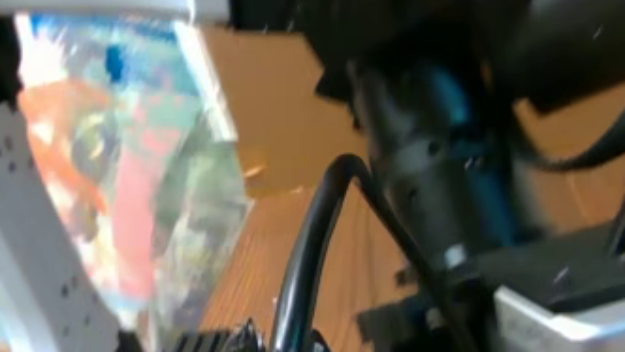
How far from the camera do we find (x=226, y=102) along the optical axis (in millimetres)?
950

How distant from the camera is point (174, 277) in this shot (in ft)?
3.733

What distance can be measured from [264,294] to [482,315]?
0.564 metres

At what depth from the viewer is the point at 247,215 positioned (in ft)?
3.409

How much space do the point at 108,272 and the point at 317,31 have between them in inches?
41.01

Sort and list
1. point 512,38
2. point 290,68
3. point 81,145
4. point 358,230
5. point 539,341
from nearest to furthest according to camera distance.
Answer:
point 539,341, point 512,38, point 358,230, point 290,68, point 81,145

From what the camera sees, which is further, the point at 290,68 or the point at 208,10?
the point at 290,68

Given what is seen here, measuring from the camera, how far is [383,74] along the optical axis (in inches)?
9.82

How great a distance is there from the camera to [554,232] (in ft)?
0.789

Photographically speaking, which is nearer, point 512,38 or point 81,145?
point 512,38

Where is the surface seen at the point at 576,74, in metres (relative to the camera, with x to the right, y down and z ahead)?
(0.093, -0.036, 0.224)

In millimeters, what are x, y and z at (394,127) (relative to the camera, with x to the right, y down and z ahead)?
(32, -20, 249)

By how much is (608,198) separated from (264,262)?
1.406 feet

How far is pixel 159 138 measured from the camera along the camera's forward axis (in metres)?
1.009

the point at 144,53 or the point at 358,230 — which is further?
the point at 144,53

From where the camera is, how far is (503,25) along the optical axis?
0.227m

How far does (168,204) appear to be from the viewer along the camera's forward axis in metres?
1.067

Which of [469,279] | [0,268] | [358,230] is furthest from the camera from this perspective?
[358,230]

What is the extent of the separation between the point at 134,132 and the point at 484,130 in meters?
0.854

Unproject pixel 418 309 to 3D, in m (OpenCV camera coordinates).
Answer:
(0.037, 0.047, 0.219)

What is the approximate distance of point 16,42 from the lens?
33.9cm

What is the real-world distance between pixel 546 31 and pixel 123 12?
6.59 inches

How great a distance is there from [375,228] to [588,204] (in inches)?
10.04
